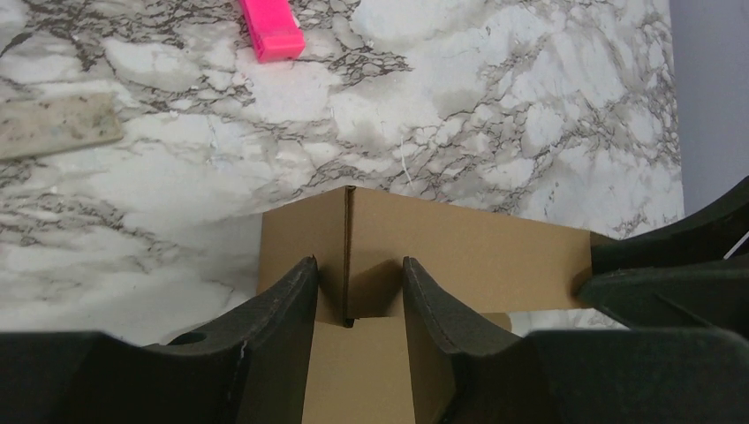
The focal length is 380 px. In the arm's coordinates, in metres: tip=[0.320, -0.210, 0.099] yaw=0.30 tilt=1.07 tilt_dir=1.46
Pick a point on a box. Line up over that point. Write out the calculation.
Box: at (508, 262)
Where the gripper would land: (359, 264)
Offset right in the image ~ 0.082 m
Offset up in the image ~ -0.002 m
Image right, in the arm's axes = (cos(yaw), sin(yaw)) = (cos(0.30), sin(0.30)) = (0.955, 0.296)
Image up, in the arm's axes = (-sin(yaw), cos(yaw)) = (-0.296, 0.955)
Move = offset right * image right + offset up * image up = 0.082 * (0.955, 0.296) + (-0.002) * (-0.296, 0.955) = (0.079, 0.022) m
Goal = tip + move = (0.320, -0.210) + (0.079, 0.022) = (0.399, -0.188) m
Distance to move = sqrt(0.079**2 + 0.022**2) = 0.082 m
Lined up before the move (within 0.02 m)? 0.082 >= 0.02, so no
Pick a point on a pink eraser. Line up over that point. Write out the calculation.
Pink eraser: at (276, 35)
Where the gripper would land: (359, 264)
Offset right in the image ~ -0.010 m
Offset up in the image ~ 0.118 m
Image right, in the arm's axes = (cos(yaw), sin(yaw)) = (cos(0.30), sin(0.30)) = (0.955, 0.296)
Image up, in the arm's axes = (-sin(yaw), cos(yaw)) = (-0.296, 0.955)
Move = offset right * image right + offset up * image up = -0.010 * (0.955, 0.296) + 0.118 * (-0.296, 0.955) = (-0.044, 0.110) m
Goal = tip + move = (0.320, -0.210) + (-0.044, 0.110) = (0.276, -0.100) m
Distance to move = sqrt((-0.044)**2 + 0.110**2) = 0.118 m
Lined up before the move (within 0.02 m)? 0.118 >= 0.02, so no
